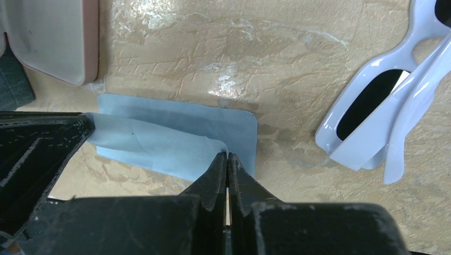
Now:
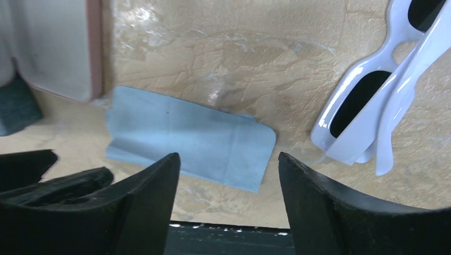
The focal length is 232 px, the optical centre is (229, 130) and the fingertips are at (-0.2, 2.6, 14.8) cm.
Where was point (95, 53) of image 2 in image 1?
[92, 34]
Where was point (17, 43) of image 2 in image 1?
[9, 17]
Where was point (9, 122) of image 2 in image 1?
[1, 102]
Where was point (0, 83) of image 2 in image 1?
out of view
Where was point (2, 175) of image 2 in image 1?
out of view
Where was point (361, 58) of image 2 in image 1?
[377, 54]
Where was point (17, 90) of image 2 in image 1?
[10, 67]
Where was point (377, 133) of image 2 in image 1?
[389, 138]
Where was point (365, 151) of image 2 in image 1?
[373, 157]
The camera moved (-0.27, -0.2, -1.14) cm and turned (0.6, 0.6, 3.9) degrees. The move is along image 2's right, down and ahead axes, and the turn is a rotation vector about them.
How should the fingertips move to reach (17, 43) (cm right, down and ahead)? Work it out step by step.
In image 1: (9, 17)
Lens distortion: small
With the camera's turn undone = (9, 17) rotated by (-0.6, -0.6, -3.9) degrees = (-2, 34)
Shift in x = -2 - 17 = -19 px
Pixels from centre = -2 - 229 = -231 px
Depth = (focal length * move right - pixels from centre * move ahead) / shift = (232 * (-0.27) - (-231) * (-1.14)) / (-19) = (-62.64 - 263.34) / (-19) = -325.98 / (-19) = 17.2 cm
Right of the camera: about -16.0 cm
Down from the camera: about -6.6 cm
From the fingertips = (right, down, depth) - fingertips = (-16.0, -6.6, 17.2) - (-0.2, 2.6, 14.8) = (-15.8, -9.2, 2.4) cm
Between the fingers? no
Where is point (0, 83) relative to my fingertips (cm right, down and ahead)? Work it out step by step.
In image 1: out of view, so can't triangulate
Depth by eye: about 18.1 cm
Right of the camera: about -18.1 cm
Down from the camera: about -3.7 cm
From the fingertips = (right, down, depth) - fingertips = (-18.1, -3.7, 18.1) - (-0.2, 2.6, 14.8) = (-17.9, -6.3, 3.3) cm
Between the fingers? no
